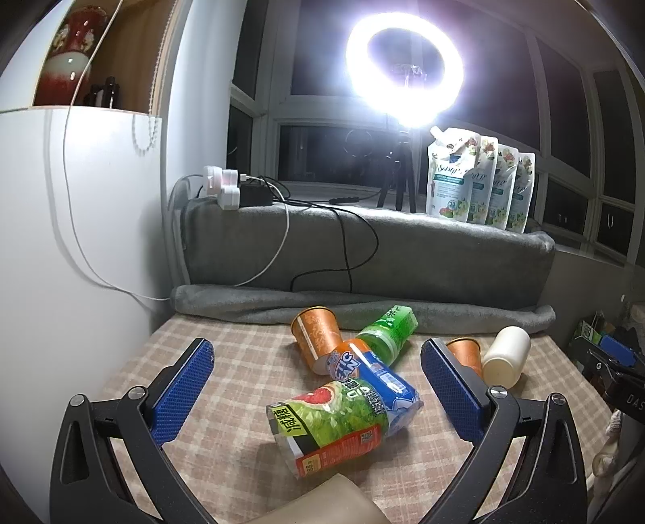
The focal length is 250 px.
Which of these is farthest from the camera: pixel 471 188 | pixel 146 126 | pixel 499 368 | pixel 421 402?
pixel 471 188

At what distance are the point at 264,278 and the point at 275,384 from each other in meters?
0.213

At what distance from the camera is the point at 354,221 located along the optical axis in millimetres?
405

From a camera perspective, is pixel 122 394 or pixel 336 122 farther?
pixel 336 122

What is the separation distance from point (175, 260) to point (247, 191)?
21.5 centimetres

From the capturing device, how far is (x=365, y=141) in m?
1.051

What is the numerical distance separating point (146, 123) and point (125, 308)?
34.1cm

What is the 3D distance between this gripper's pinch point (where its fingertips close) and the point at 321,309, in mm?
232

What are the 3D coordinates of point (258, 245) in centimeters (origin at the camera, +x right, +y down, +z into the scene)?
(-10.5, -4.0, 43.4)

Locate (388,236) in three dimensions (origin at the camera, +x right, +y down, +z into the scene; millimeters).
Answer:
(120, -55, 407)

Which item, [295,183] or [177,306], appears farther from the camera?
[295,183]

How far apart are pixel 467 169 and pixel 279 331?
0.514 meters

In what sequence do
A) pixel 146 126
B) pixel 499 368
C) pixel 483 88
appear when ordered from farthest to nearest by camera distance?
pixel 483 88 > pixel 146 126 > pixel 499 368

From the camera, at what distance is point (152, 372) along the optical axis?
27.7cm

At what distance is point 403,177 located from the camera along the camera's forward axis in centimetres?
44.8

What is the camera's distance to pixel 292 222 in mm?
414

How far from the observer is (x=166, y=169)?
1.330 ft

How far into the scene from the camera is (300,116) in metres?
0.993

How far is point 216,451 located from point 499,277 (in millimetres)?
557

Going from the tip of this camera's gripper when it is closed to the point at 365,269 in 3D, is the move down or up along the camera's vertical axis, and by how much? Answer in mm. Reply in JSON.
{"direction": "up", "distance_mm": 32}

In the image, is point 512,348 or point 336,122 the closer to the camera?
point 512,348

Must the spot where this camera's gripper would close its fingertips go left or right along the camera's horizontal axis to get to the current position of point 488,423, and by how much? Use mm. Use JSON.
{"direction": "right", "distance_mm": 53}

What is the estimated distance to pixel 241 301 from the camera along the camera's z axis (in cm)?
41.6

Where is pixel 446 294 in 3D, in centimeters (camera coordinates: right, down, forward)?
(25.2, 5.2, 43.4)

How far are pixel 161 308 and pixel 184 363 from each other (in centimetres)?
46.7

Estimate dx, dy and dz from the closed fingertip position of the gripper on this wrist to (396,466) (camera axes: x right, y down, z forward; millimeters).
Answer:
(82, 171, 55)

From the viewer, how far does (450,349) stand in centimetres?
28.9
